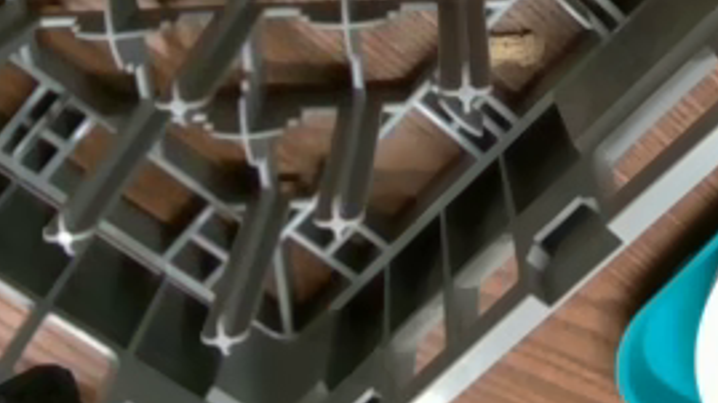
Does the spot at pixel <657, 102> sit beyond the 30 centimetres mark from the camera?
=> no
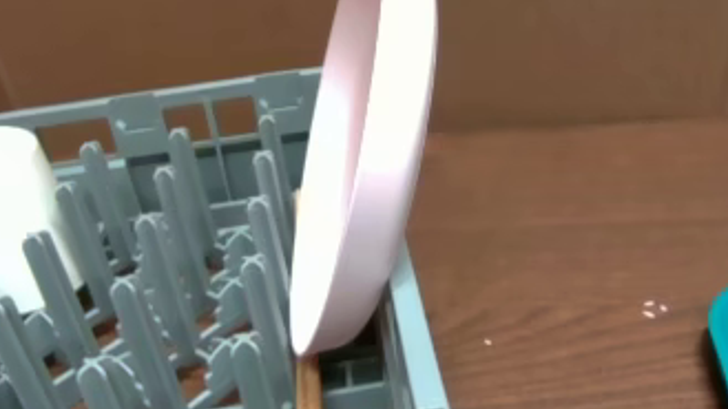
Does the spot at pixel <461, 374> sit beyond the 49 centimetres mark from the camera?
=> no
